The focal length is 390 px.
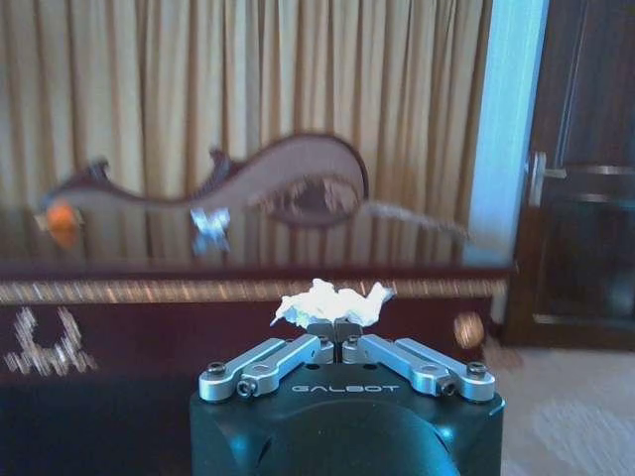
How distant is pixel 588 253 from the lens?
6.351 feet

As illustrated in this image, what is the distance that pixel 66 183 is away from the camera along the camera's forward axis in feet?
6.175

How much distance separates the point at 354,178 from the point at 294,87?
0.844 metres

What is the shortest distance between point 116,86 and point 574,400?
287.7 centimetres

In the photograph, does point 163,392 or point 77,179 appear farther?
point 77,179

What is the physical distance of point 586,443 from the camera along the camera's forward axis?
1.361 meters

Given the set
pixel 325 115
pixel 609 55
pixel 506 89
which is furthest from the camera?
pixel 325 115

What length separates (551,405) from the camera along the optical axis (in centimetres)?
157.1

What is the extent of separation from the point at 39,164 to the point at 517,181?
274.3 centimetres

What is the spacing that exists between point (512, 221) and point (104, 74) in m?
2.481

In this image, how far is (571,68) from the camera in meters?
1.770

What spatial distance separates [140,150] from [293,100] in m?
1.006

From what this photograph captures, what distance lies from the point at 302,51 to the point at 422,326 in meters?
2.369

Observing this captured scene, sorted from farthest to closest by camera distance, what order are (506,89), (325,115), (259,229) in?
(325,115), (506,89), (259,229)

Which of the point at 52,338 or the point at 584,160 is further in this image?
the point at 584,160

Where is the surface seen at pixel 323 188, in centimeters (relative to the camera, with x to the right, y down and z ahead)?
(4.8, -24.3, 183.0)

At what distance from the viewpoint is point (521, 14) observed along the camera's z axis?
1.967 m

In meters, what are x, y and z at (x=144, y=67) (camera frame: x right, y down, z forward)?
(-1.016, -1.036, 2.308)

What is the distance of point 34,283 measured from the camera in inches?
17.22

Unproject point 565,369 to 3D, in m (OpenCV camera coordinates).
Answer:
(1.207, 0.621, 1.849)

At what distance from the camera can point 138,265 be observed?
461 millimetres

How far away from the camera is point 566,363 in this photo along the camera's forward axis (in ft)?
6.243

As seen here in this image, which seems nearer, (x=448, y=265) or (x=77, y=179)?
(x=448, y=265)
